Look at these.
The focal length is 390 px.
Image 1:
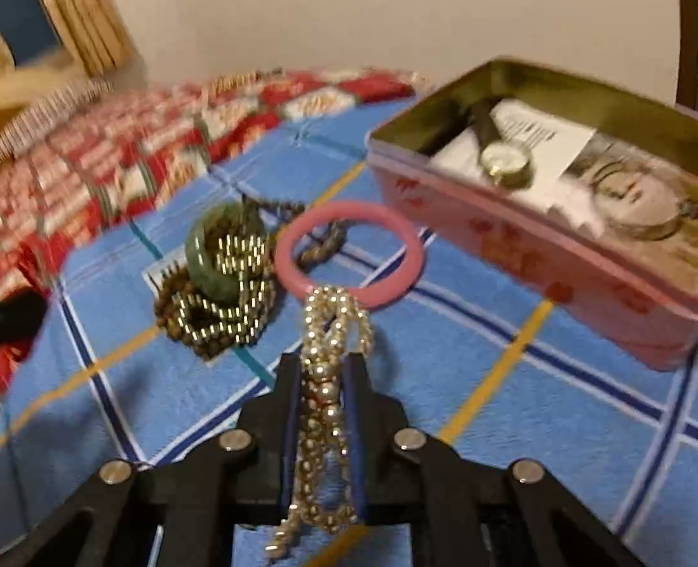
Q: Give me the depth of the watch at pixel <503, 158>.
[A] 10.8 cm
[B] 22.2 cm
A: [B] 22.2 cm
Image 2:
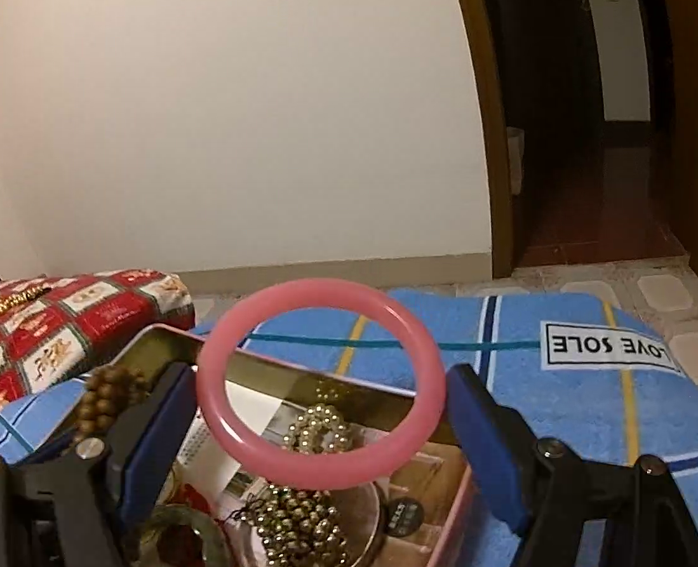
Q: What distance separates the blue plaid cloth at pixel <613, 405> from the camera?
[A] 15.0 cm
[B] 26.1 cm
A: [A] 15.0 cm
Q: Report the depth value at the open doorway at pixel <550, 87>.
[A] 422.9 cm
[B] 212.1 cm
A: [B] 212.1 cm
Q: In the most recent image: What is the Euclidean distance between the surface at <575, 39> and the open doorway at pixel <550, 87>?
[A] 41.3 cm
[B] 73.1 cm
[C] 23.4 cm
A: [A] 41.3 cm
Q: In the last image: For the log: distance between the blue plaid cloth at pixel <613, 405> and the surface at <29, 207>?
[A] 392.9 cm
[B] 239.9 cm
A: [B] 239.9 cm
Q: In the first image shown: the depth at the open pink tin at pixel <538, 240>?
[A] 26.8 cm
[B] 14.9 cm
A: [B] 14.9 cm
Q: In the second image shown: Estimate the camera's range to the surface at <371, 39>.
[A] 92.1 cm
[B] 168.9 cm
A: [A] 92.1 cm
